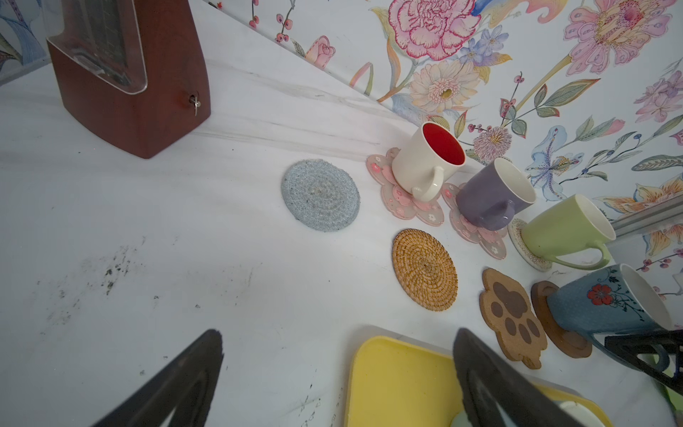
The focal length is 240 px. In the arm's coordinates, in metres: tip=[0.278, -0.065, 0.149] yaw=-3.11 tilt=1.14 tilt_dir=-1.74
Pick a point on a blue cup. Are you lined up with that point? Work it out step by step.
Blue cup: pixel (608, 301)
Where the gripper would land if lowered straight down: (267, 372)
Offset right in the picture ≈ 0.419 m
Offset up in the picture ≈ 0.077 m
Picture right, in the arm's axes = (cos(yaw), sin(yaw)) = (cos(-3.11), sin(-3.11)) = (-1.000, -0.032)
Picture up, in the arm's axes = (-sin(yaw), cos(yaw)) = (0.032, -1.000)
Move = offset right · picture right + offset up · picture up = 0.419 · (-1.000, -0.032) + 0.077 · (0.032, -1.000) = (-0.417, -0.090) m
New position = tip + move = (0.278, -0.065) + (-0.417, -0.090) = (-0.139, -0.155) m
Distance to move = √((-0.417)² + (-0.090)²) = 0.427 m
Lined up (within 0.02 m)? 0.427 ≥ 0.02, so no
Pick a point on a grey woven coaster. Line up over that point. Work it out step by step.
Grey woven coaster: pixel (321, 196)
Where the gripper would land if lowered straight down: (267, 372)
Offset right in the picture ≈ 0.038 m
Offset up in the picture ≈ 0.180 m
Picture right, in the arm's axes = (cos(yaw), sin(yaw)) = (cos(-3.11), sin(-3.11)) = (-1.000, -0.032)
Picture up, in the arm's axes = (-sin(yaw), cos(yaw)) = (0.032, -1.000)
Move = offset right · picture right + offset up · picture up = 0.038 · (-1.000, -0.032) + 0.180 · (0.032, -1.000) = (-0.032, -0.181) m
New position = tip + move = (0.278, -0.065) + (-0.032, -0.181) = (0.246, -0.246) m
Distance to move = √((-0.032)² + (-0.181)²) = 0.184 m
Already lined up (within 0.02 m)? 0.184 ≥ 0.02, so no
